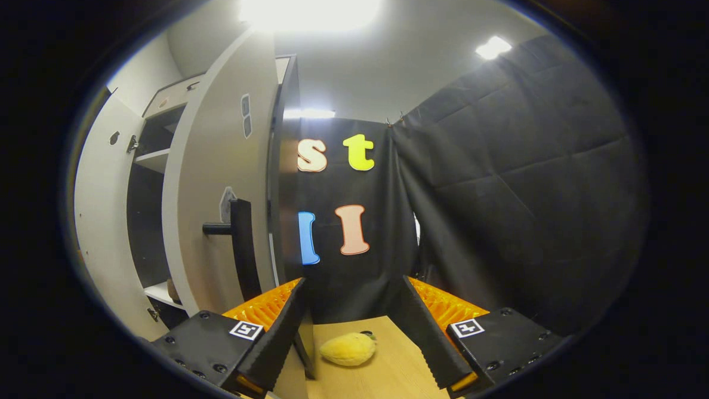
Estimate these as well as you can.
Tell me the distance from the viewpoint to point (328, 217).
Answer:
105.2 centimetres
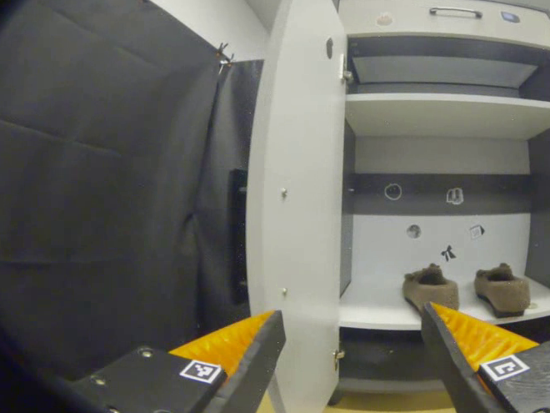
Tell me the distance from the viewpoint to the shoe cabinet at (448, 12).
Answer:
31.3 centimetres
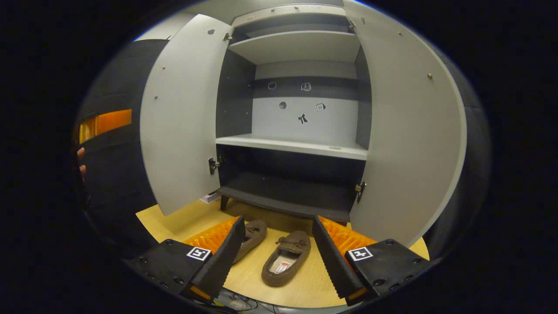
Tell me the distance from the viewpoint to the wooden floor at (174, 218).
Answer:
38.0 centimetres
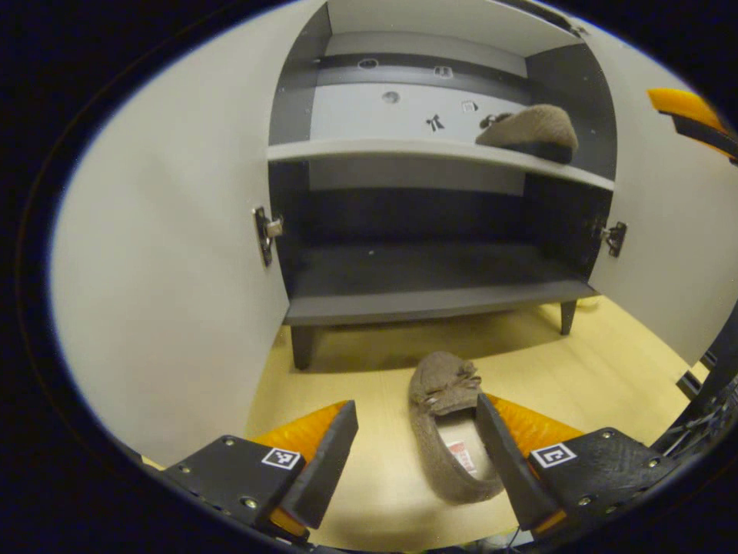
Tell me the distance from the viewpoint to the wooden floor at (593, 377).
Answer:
25.4 centimetres
